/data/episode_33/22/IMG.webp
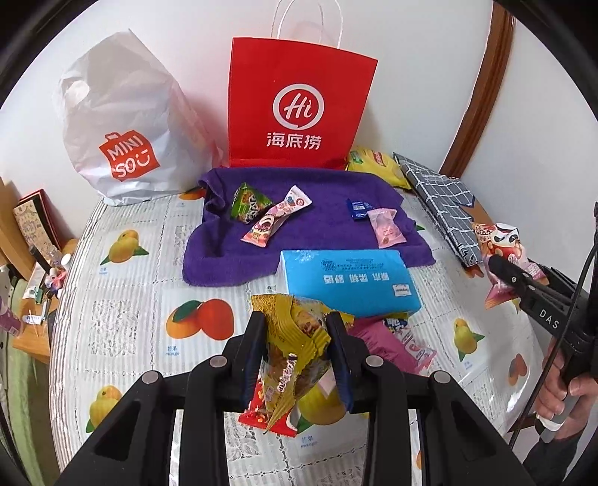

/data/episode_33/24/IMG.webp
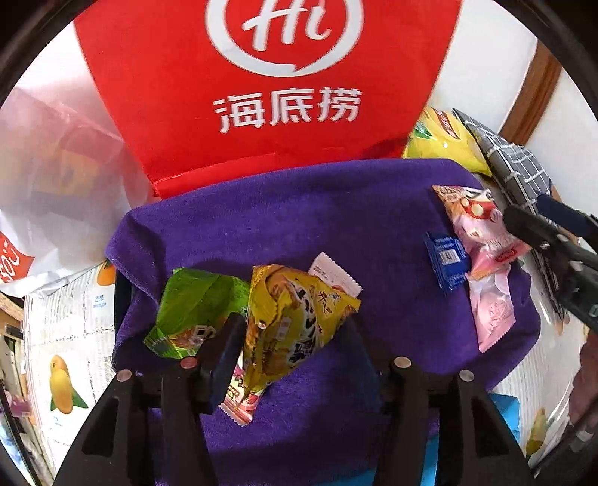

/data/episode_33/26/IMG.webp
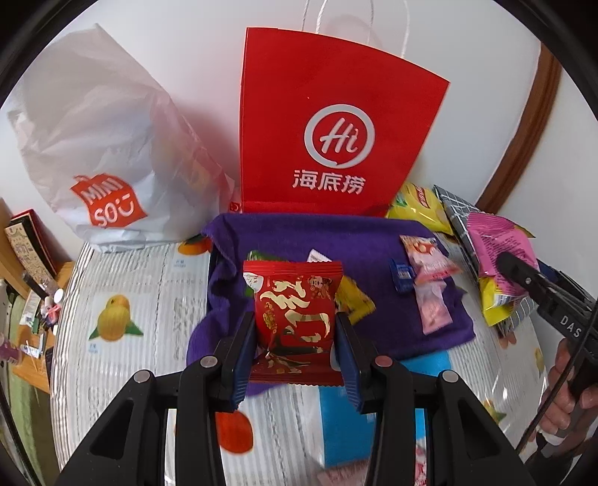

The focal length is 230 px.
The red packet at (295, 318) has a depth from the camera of 10.2 centimetres.
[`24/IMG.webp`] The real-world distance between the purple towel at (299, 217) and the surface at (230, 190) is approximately 6.0 centimetres.
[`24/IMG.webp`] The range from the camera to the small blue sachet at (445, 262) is 15.7 centimetres.
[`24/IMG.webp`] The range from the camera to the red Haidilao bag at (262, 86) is 10.7 centimetres.
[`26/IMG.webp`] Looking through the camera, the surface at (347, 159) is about 25.6 centimetres away.
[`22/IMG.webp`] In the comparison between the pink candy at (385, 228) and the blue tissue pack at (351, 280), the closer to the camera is the blue tissue pack.
